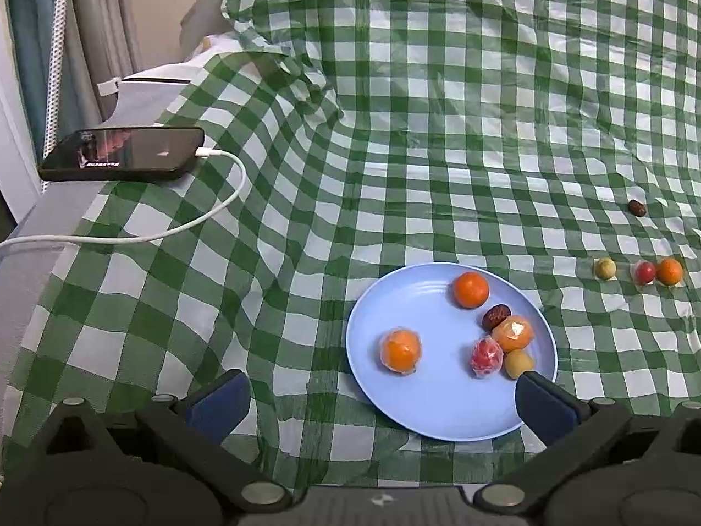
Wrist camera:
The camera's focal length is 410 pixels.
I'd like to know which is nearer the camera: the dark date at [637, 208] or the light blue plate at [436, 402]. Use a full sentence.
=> Looking at the dark date at [637, 208] and the light blue plate at [436, 402], what sits nearer the lens is the light blue plate.
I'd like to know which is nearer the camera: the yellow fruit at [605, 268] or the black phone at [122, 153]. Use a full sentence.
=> Looking at the yellow fruit at [605, 268] and the black phone at [122, 153], what sits nearer the lens is the black phone.
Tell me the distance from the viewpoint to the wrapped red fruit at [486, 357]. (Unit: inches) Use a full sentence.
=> The z-distance from the camera to the wrapped red fruit at [486, 357] is 13.8 inches.
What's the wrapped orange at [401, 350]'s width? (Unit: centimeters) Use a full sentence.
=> The real width of the wrapped orange at [401, 350] is roughly 3.6 centimeters.
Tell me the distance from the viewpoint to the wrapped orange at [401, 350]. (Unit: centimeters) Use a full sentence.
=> From the viewpoint of this photo, the wrapped orange at [401, 350] is 34.2 centimeters away.
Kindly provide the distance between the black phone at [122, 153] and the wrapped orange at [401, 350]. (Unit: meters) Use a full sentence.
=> The straight-line distance between the black phone at [122, 153] and the wrapped orange at [401, 350] is 0.302 meters.
